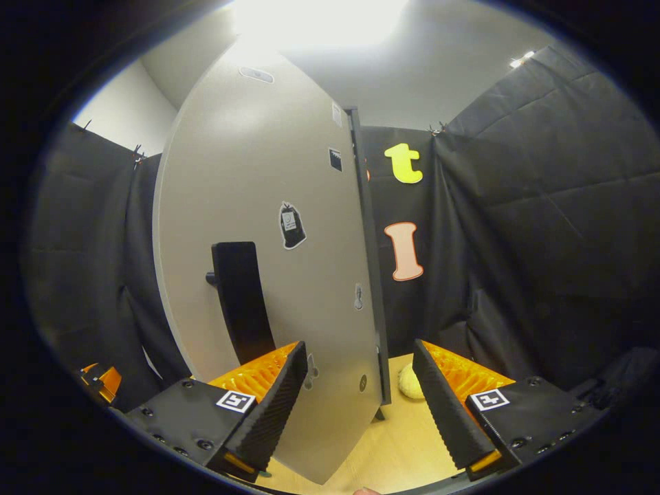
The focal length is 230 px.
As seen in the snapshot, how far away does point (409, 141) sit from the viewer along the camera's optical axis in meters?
1.055

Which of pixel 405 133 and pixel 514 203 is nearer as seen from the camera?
pixel 514 203

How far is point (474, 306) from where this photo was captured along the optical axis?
0.855 metres

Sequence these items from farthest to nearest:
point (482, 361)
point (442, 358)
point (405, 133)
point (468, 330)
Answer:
point (405, 133) → point (468, 330) → point (482, 361) → point (442, 358)

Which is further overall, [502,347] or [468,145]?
[468,145]

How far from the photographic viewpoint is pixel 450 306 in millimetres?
916

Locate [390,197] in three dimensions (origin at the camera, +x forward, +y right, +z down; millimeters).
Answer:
(996, 285, -271)

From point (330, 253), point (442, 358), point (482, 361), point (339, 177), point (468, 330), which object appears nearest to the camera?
point (442, 358)

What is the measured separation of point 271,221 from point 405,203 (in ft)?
3.023

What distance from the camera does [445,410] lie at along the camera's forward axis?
0.202ft

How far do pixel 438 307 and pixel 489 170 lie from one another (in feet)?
2.484

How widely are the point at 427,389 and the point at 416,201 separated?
3.422 ft

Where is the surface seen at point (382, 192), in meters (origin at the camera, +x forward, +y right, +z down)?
(0.997, 0.244, -0.297)

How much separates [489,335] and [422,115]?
4.828 feet

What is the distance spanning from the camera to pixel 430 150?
1051mm

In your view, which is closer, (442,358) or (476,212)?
(442,358)

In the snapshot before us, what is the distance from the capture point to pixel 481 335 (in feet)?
2.504

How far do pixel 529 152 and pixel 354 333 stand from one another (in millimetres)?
811

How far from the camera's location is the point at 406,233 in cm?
97.8

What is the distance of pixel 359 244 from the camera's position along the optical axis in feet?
1.241

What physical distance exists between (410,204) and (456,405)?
1.047m

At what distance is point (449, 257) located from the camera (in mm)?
954

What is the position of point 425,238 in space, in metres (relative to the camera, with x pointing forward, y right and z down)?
(0.981, 0.456, -0.052)
